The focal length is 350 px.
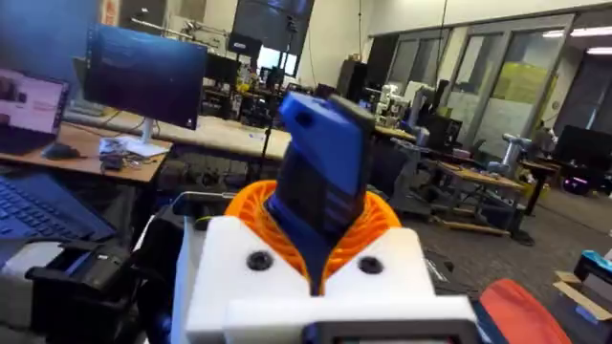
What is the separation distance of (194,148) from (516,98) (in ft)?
17.77

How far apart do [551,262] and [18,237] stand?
5291 mm

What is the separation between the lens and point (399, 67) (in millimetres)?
7629

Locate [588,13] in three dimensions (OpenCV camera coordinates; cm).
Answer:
(389.0, -214.4, 488.1)

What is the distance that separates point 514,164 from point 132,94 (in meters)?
4.82

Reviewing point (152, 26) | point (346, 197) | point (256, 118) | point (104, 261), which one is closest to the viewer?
point (346, 197)

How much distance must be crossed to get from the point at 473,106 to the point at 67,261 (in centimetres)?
680.4

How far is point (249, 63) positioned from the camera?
5678mm

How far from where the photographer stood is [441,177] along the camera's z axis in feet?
16.80

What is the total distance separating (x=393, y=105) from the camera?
5854 millimetres

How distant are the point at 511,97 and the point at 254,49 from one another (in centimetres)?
426.5

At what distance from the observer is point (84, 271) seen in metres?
0.31

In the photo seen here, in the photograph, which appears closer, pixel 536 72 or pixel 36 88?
pixel 36 88

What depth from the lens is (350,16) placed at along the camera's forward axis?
761.1 centimetres

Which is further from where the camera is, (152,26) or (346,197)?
(152,26)

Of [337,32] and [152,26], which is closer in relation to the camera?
[152,26]

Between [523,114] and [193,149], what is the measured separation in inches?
209.67

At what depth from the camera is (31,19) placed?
2.47 meters

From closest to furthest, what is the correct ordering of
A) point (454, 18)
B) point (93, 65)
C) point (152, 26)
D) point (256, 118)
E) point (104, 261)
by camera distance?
point (104, 261) → point (93, 65) → point (256, 118) → point (152, 26) → point (454, 18)

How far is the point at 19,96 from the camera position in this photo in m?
1.43

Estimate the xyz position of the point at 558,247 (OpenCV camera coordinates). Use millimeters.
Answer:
(3593, 1174, 5043)

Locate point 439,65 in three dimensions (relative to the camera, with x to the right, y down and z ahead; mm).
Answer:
(2506, -1972, 6783)

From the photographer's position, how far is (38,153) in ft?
4.21
